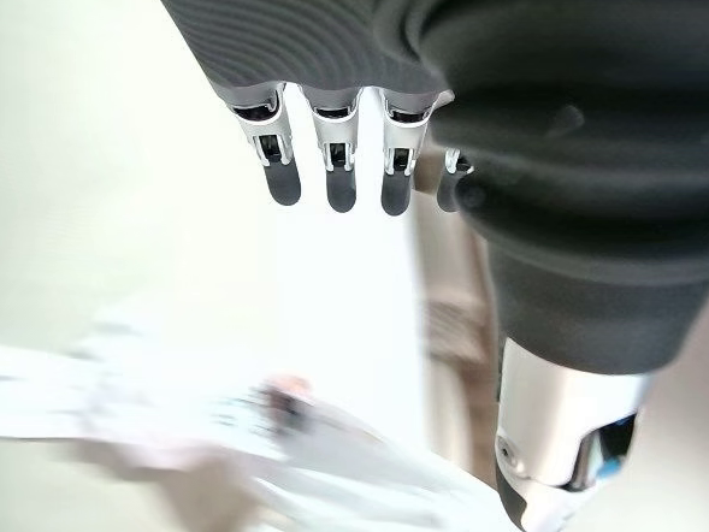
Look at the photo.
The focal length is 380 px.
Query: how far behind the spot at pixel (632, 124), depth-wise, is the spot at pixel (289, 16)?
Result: 1.0 inches
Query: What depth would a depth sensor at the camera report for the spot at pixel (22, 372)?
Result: 11.1 inches
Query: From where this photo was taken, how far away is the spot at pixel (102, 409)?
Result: 12.6 inches
